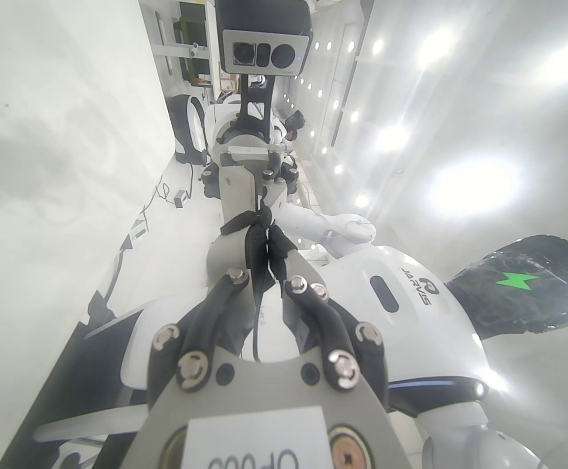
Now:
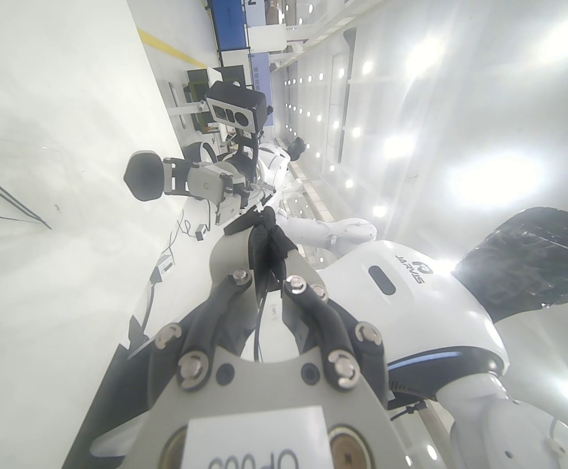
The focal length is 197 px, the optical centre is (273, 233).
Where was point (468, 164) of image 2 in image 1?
[452, 169]
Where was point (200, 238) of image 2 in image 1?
[179, 205]
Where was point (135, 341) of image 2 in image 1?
[95, 316]
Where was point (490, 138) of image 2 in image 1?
[478, 146]
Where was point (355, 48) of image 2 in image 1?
[370, 20]
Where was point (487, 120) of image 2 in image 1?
[480, 127]
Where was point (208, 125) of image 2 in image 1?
[199, 76]
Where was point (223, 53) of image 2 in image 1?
out of view
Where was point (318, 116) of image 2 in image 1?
[319, 91]
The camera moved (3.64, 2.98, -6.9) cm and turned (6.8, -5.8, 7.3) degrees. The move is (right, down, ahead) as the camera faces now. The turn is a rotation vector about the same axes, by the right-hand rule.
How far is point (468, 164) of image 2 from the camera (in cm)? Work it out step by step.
Same point in image 1: (452, 169)
Lens distortion: small
With the camera's turn undone = (452, 169) rotated by (-6.8, 5.8, -7.3) degrees = (475, 164)
Disparity in x = 475 − 468 = 7 px, too small to triangulate
Estimated depth ≈ 326.6 cm
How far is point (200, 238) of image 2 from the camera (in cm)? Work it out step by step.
Same point in image 1: (179, 205)
Lens distortion: small
With the camera's turn undone = (179, 205) rotated by (-6.8, 5.8, -7.3) degrees = (202, 240)
Disparity in x = 202 − 200 = 2 px, too small to triangulate
Estimated depth ≈ 256.0 cm
